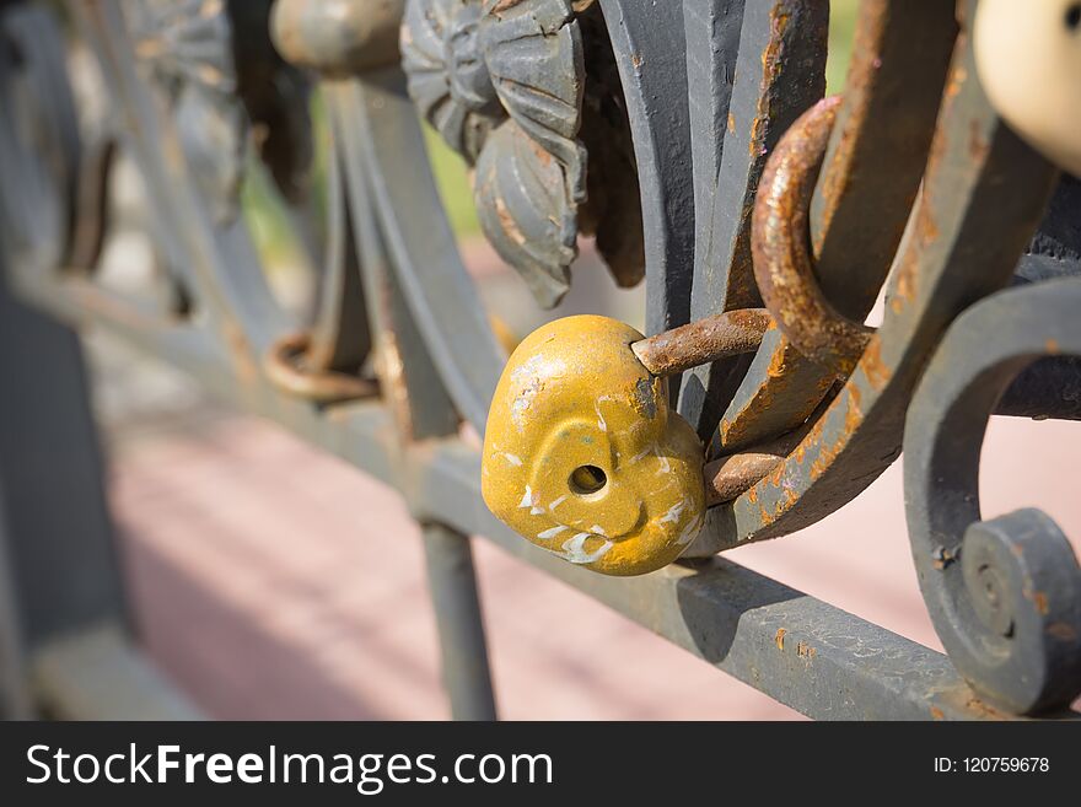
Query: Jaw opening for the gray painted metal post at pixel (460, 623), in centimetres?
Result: about 1.5 centimetres
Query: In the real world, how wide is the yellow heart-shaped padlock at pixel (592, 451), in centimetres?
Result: about 6.5 centimetres
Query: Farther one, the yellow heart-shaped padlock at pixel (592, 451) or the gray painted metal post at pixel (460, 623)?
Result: the gray painted metal post
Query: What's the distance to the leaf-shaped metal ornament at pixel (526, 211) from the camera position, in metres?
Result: about 0.531 metres
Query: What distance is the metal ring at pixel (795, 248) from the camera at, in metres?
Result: about 0.431 metres
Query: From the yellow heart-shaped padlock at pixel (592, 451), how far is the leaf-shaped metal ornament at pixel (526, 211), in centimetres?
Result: about 8.9 centimetres
